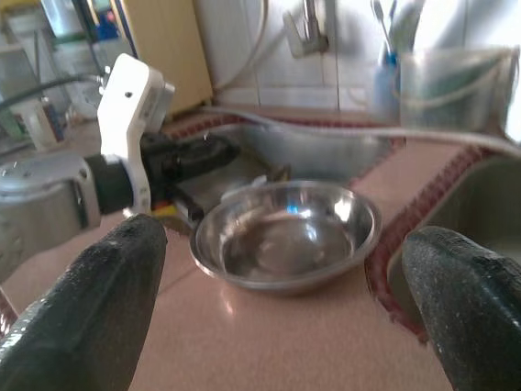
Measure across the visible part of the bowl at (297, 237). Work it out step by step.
True size ≈ 13.3 cm
Edge pixels: (192, 237), (377, 237)
Size in pixels = 377 - 192 = 185 px
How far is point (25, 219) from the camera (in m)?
0.22
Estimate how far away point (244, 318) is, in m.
0.25
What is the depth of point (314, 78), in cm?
66.0
